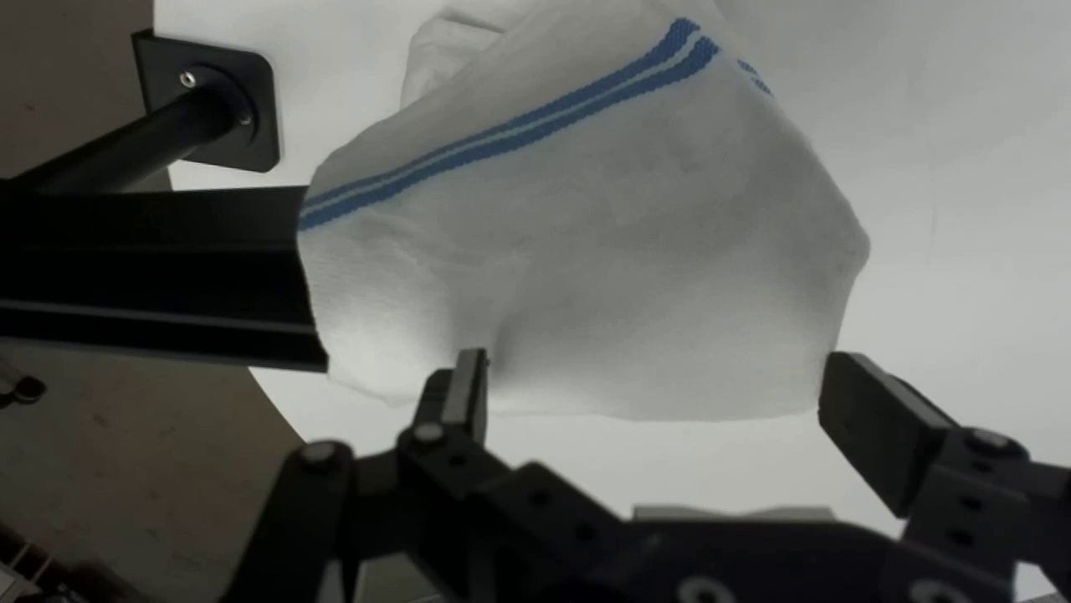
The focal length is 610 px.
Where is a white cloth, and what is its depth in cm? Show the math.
Pixel: (586, 219)
Edge pixels: (302, 210), (850, 210)
Apparent size = 850 - 302 = 548 px
Actual size ~ 15.8 cm
Depth = focal length * actual size / apparent size = 610 * 15.8 / 548 = 17.6 cm
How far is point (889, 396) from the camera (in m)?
0.134
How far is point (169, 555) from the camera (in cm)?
205.8
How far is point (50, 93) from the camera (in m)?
1.206
